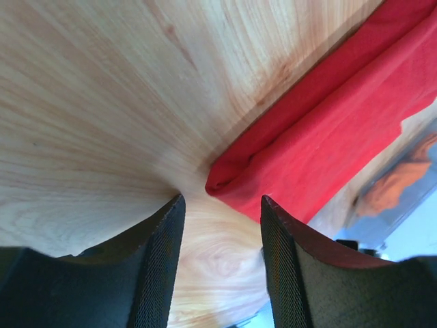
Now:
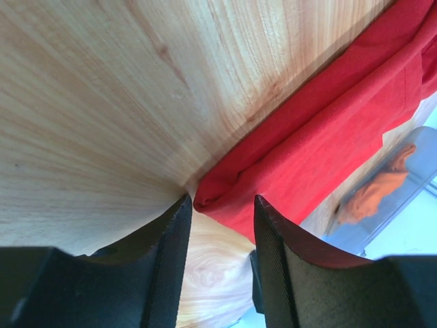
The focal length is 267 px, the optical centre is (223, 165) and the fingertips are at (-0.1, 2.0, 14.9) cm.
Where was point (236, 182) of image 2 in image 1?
[247, 165]
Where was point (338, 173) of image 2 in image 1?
[355, 161]
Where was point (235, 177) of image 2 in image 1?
[246, 161]
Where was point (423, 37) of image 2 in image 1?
out of view
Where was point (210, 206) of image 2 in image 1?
[222, 189]
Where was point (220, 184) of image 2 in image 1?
[232, 168]
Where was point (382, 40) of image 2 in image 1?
[396, 17]
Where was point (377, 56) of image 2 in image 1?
[391, 34]
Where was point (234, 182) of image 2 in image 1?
[245, 165]
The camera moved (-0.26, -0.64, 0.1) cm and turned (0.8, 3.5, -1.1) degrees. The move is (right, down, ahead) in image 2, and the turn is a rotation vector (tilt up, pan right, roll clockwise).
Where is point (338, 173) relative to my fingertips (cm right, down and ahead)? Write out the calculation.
In image 1: (355, 161)
Lens distortion: small
Corrected for the turn = (355, 161) rotated by (-0.8, -3.5, 1.1) degrees = (335, 167)
Disparity in y = 167 − 173 = -6 px, too small to triangulate
Depth by eye ≈ 29.4 cm
Right of the camera = (x − centre x) × depth / focal length = (338 − 223) × 29.4 / 267 = 12.7 cm
Down from the camera = (y − centre y) × depth / focal length = (173 − 165) × 29.4 / 267 = 0.9 cm
Offset = (right, down, depth) − fingertips = (12.7, 0.9, 29.4) − (-0.1, 2.0, 14.9) = (12.8, -1.1, 14.5) cm
If I closed now, would that point be between the fingertips? no
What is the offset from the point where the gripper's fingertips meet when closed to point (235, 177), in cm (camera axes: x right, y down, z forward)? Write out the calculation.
In image 1: (246, 161)
Lens distortion: small
Corrected for the turn = (246, 161) rotated by (-0.8, -3.5, 1.1) degrees = (230, 165)
Disparity in y = 165 − 177 = -12 px
Pixels from centre = 165 − 165 = 0 px
Depth = (focal length × move down − pixels from centre × move ahead) / disparity = (267 × (-0.64) − 0 × 0.1) / (-12) = (-170.88 − 0) / (-12) = -170.88 / (-12) = 14.2 cm
Right of the camera = (x − centre x) × depth / focal length = (235 − 223) × 14.2 / 267 = 0.6 cm
Down from the camera = (y − centre y) × depth / focal length = (177 − 165) × 14.2 / 267 = 0.6 cm
Offset = (right, down, depth) − fingertips = (0.6, 0.6, 14.2) − (-0.1, 2.0, 14.9) = (0.7, -1.4, -0.7) cm
If I closed now, would that point be between the fingertips? maybe
